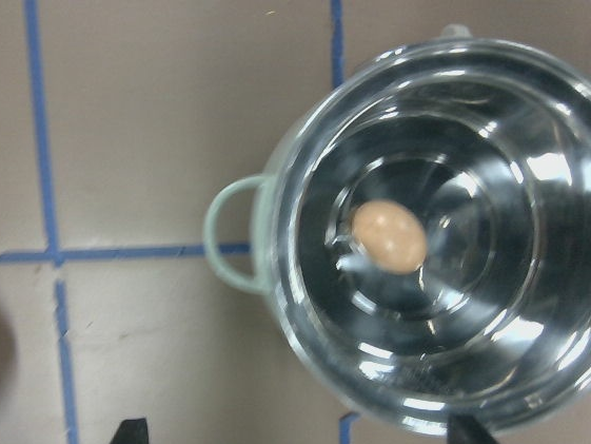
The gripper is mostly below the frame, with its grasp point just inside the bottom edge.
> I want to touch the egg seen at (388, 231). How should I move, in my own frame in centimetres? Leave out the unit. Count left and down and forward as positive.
(-7.8, -5.3, 18.7)
